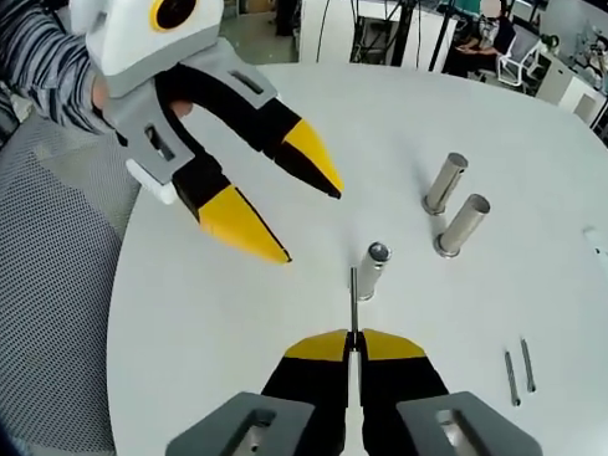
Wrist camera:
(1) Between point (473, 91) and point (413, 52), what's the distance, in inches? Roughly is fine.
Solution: 62 in
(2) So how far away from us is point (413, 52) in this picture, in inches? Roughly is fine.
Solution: 60 in
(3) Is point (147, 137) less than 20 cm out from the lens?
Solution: Yes
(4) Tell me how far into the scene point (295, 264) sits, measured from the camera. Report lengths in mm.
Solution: 207 mm
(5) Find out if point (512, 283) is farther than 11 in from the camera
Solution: No
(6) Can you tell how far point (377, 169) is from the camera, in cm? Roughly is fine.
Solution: 27 cm
